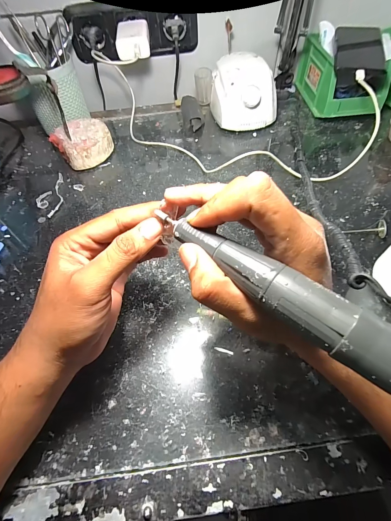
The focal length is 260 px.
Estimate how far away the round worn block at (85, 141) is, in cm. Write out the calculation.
Edges: (68, 121), (103, 163)
Real size ~ 9.1 cm
Size in the image = sqrt((103 - 68)**2 + (163 - 121)**2) = 55 px
Depth = focal length * real size / size in the image = 260 * 9.1 / 55 = 43.0 cm
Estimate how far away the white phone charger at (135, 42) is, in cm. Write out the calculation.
Edges: (132, 19), (132, 61)
Real size ~ 6.8 cm
Size in the image = 61 - 19 = 42 px
Depth = focal length * real size / size in the image = 260 * 6.8 / 42 = 42.1 cm
